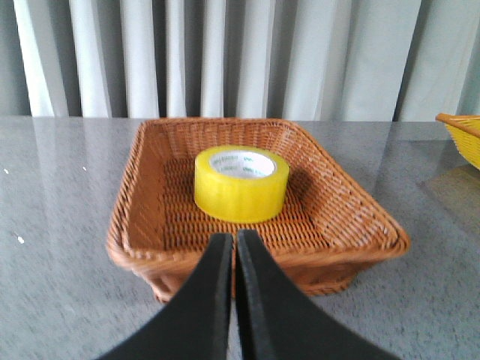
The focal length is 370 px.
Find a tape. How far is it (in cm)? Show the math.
Pixel: (241, 180)
Edges: (195, 180), (285, 188)
Size in pixels = sqrt((285 - 195)^2 + (188 - 180)^2) = 90 px
True size ≈ 10.4 cm
Distance = focal length * true size / size in pixels = 370 * 10.4 / 90 = 42.8 cm
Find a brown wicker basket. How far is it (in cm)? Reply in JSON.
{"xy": [331, 232], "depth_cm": 38.9}
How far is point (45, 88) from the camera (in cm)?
69.4
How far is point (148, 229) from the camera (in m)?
0.351
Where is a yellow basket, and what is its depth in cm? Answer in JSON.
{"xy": [463, 127], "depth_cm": 62.3}
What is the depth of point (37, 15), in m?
0.641
